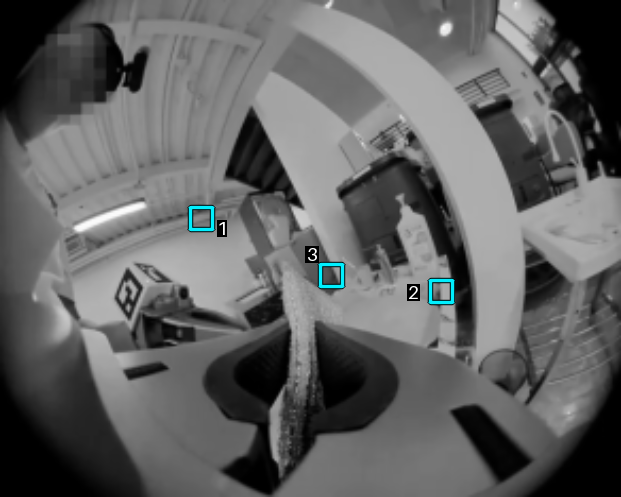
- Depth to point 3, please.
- 119 cm
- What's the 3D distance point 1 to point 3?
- 306 cm
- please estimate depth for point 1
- 272 cm
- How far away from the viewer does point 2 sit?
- 29 cm
